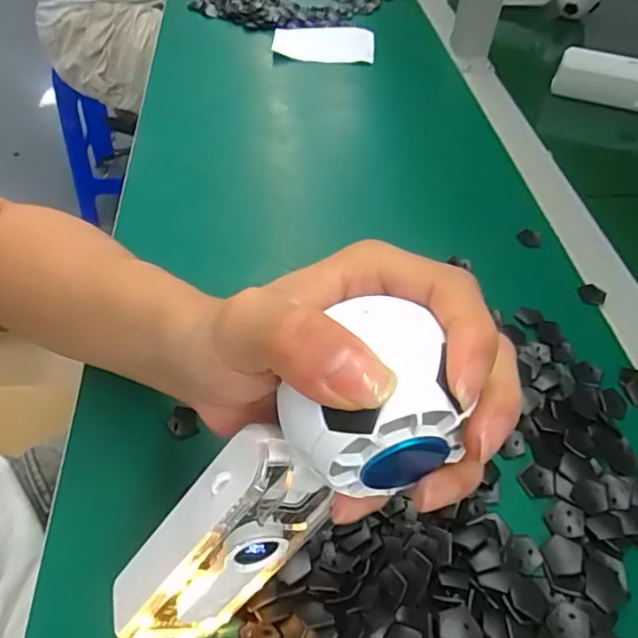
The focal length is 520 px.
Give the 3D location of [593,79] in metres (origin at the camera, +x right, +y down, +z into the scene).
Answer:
(0.285, -0.249, 0.545)

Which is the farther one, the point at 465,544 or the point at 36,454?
the point at 36,454

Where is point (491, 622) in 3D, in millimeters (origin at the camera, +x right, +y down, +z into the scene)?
(78, 137, 236)

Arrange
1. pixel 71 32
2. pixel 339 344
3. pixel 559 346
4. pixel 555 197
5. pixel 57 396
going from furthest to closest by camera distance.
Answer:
pixel 71 32
pixel 57 396
pixel 555 197
pixel 559 346
pixel 339 344

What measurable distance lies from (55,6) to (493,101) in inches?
39.64

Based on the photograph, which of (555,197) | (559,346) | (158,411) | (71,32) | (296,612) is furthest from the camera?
(71,32)

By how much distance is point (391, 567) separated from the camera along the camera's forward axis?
0.791ft

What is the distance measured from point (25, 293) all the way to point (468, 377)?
0.267 meters

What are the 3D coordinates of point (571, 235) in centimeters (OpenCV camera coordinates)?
(20.3, -6.7, 42.2)

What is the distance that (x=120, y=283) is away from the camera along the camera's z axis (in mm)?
259

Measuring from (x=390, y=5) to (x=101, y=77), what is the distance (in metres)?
0.720

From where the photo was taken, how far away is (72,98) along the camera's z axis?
129.3 centimetres

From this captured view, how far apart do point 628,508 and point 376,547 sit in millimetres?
136

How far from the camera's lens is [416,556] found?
0.245 metres

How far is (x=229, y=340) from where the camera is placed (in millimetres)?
158

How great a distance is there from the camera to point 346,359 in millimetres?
136

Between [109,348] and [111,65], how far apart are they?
110.6 cm

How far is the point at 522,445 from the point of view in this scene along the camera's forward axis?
0.300m

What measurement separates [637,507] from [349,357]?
8.97 inches

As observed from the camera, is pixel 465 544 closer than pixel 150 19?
Yes

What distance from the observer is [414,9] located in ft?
2.344

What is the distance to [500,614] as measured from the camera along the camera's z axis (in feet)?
0.781

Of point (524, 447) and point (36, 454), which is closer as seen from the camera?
point (524, 447)
